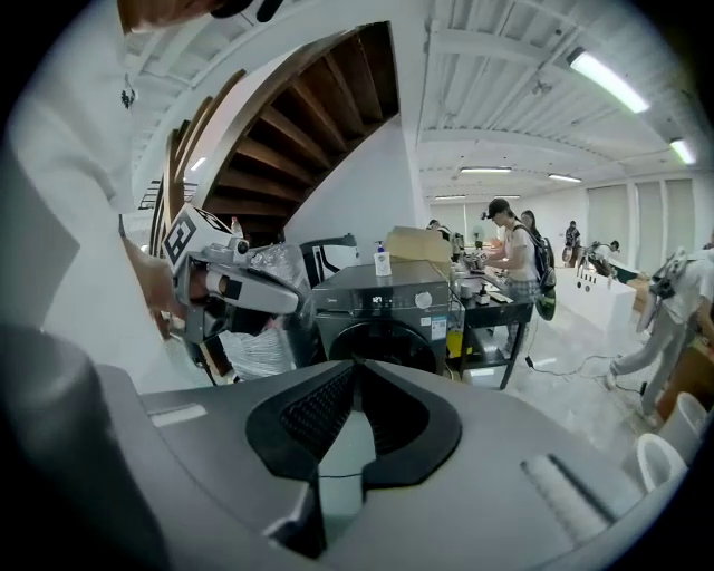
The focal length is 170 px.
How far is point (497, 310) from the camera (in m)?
0.893
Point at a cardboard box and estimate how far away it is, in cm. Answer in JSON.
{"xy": [405, 242], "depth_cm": 145.6}
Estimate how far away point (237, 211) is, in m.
1.329
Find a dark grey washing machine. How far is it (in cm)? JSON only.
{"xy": [395, 318], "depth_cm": 67.4}
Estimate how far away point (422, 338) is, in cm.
64.6
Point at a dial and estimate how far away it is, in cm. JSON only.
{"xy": [422, 300], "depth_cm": 62.0}
